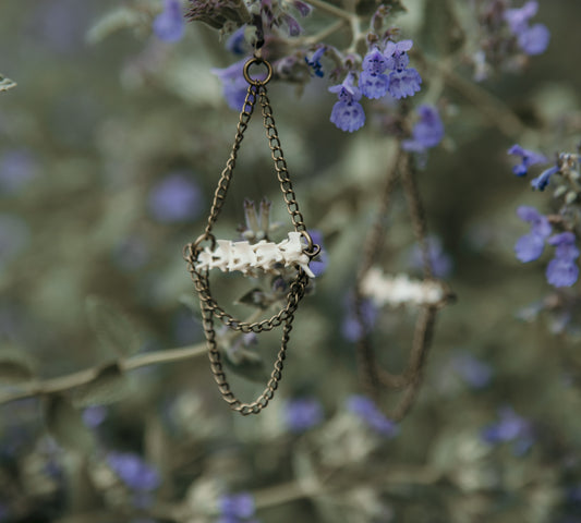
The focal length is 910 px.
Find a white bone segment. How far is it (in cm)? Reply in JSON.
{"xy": [255, 256], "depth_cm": 18.1}
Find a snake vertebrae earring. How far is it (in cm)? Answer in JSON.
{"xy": [250, 253], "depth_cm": 18.1}
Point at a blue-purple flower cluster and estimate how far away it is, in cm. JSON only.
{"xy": [375, 83], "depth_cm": 18.8}
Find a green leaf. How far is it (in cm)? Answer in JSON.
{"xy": [118, 23], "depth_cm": 24.3}
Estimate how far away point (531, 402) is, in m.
0.323
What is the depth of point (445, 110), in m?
0.234
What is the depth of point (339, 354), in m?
0.331
